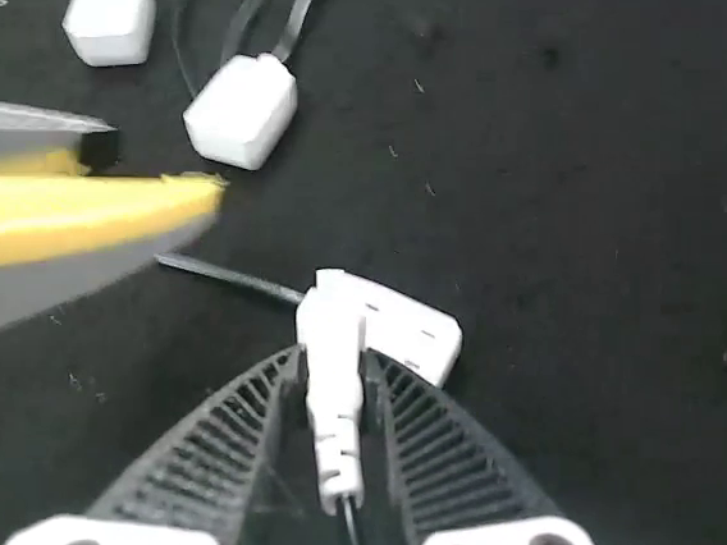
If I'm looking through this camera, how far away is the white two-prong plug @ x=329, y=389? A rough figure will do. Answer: 5 in
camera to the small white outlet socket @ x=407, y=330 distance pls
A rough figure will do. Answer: 7 in
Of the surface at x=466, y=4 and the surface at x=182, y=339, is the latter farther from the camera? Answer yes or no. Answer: no
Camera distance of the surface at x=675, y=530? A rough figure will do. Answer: 7 in
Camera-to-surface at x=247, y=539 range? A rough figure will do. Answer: 3 in
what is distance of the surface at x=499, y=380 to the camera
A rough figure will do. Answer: 8 in
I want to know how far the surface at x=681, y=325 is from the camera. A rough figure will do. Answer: 8 in
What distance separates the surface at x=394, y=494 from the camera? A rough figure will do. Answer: 3 in
